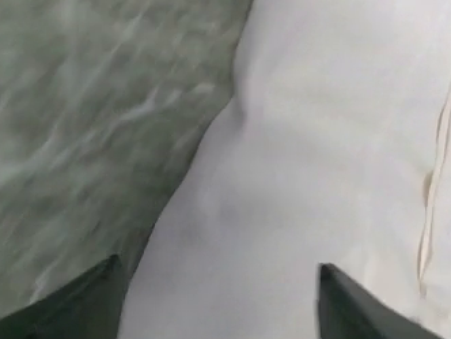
the white fabric located at [442, 29] lateral offset (inches; positive means right):
4.2
the white fabric located at [442, 29] camera range (inches):
10.7
